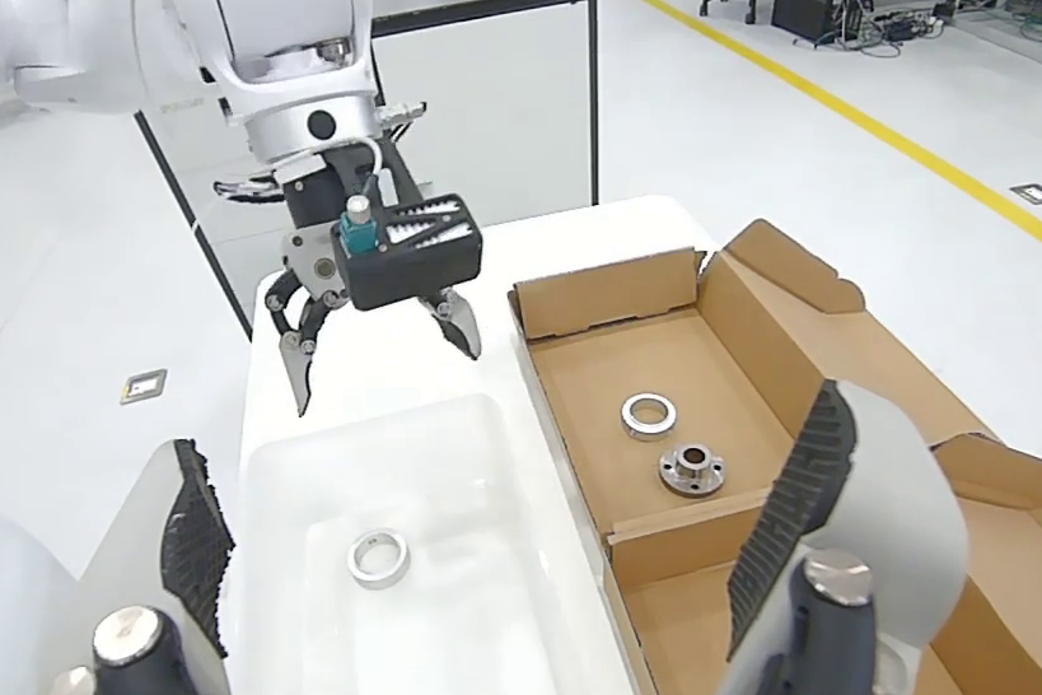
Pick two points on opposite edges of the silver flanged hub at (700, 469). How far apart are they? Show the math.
Actual size ~ 5.6 cm
Edge pixels: (659, 469), (724, 469)
Size in pixels = 724 - 659 = 65 px
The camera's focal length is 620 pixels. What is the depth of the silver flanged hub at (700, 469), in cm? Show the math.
Depth = focal length * actual size / size in pixels = 620 * 5.6 / 65 = 53.4 cm
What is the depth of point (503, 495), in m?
0.54
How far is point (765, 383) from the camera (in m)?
0.58
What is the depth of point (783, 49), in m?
3.10
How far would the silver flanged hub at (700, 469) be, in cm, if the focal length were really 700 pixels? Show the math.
Depth = focal length * actual size / size in pixels = 700 * 5.6 / 65 = 60.3 cm
